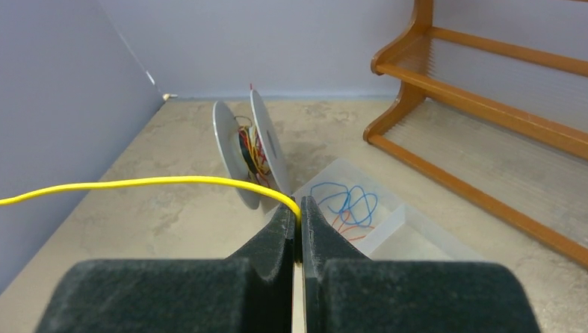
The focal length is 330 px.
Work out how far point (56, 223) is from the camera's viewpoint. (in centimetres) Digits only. 78.4
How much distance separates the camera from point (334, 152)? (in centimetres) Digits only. 65.6
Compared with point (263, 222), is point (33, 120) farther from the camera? Yes.
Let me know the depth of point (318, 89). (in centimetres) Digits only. 80.1
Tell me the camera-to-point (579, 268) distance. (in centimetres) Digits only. 40.2
